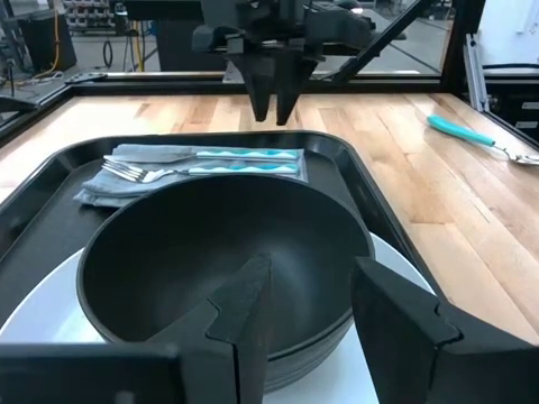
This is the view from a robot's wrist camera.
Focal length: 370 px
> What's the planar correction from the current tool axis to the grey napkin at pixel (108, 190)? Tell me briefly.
It's 183 mm left and 55 mm down.
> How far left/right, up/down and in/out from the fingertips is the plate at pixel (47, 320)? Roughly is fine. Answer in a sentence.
To touch the plate at pixel (47, 320), the robot must shift its gripper 152 mm left, 86 mm down and 86 mm forward.
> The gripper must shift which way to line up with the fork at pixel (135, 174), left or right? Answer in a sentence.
Measured against the claw, the fork at pixel (135, 174) lies left.
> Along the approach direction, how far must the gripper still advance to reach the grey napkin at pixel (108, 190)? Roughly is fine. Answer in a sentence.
Moving straight along its axis, the tool tip reaches the level of the grey napkin after 250 mm.
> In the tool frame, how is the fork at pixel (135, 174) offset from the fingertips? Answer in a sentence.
The gripper should go 163 mm left, 45 mm down and 274 mm forward.
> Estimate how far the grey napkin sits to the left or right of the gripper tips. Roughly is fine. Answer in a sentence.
Compared with the fingertips, the grey napkin sits off to the side by 183 mm left.
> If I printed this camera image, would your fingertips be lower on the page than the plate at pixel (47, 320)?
No.
